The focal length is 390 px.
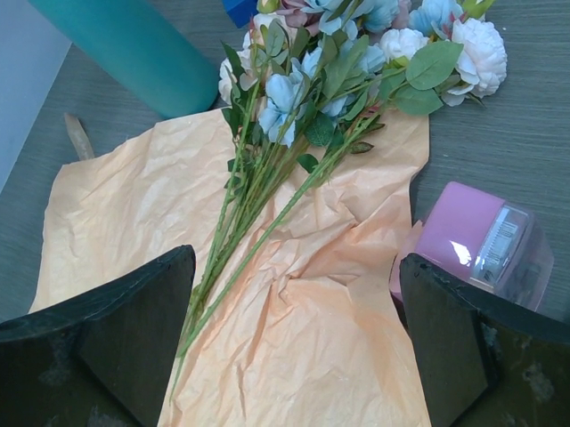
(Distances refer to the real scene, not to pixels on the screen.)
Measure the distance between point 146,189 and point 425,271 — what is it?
44.7 centimetres

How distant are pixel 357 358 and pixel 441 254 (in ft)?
0.67

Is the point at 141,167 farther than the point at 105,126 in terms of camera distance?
No

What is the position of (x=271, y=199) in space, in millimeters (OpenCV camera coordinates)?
(-15, -15, 423)

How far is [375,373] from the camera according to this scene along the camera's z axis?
0.31 metres

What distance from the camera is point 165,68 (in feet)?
1.46

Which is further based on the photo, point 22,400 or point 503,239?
point 503,239

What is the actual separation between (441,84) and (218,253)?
0.28 m

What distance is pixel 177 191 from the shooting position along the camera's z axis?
49.3 centimetres

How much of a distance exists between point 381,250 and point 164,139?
313 mm

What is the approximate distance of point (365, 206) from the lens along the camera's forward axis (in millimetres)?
377

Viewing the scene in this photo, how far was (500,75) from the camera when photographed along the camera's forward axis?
33.6 cm

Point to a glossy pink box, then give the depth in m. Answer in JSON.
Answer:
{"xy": [478, 245], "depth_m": 0.151}

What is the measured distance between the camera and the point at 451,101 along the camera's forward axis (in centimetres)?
37.5

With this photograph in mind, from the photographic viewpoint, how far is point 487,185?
34.2 centimetres

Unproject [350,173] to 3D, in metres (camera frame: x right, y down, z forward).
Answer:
(0.067, -0.040, 0.391)

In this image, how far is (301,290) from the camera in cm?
36.4

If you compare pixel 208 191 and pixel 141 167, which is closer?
pixel 208 191
